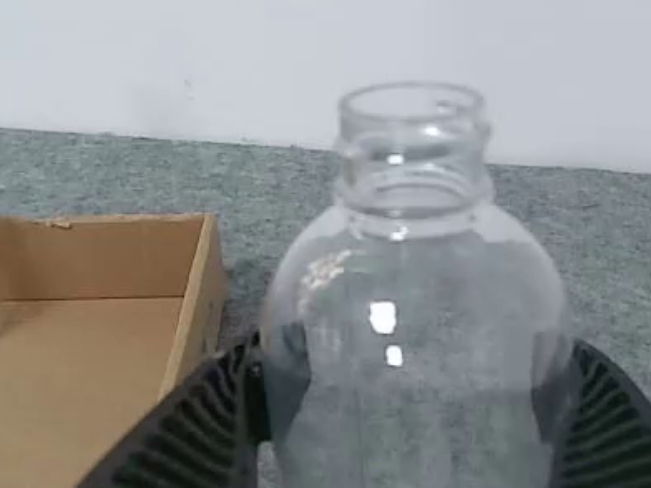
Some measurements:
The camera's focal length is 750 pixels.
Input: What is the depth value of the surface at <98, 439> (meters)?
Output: 0.331
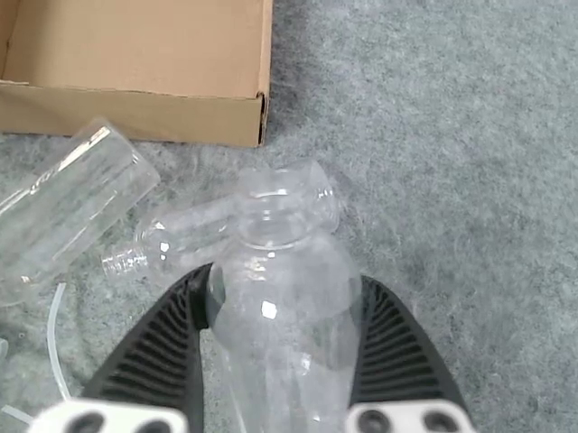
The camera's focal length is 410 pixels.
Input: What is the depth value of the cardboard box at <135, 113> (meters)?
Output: 0.206
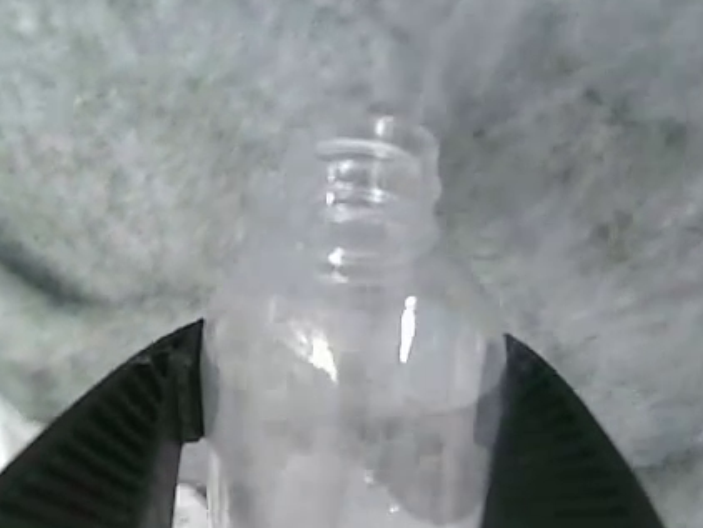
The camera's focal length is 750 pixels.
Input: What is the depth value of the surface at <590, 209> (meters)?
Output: 0.147
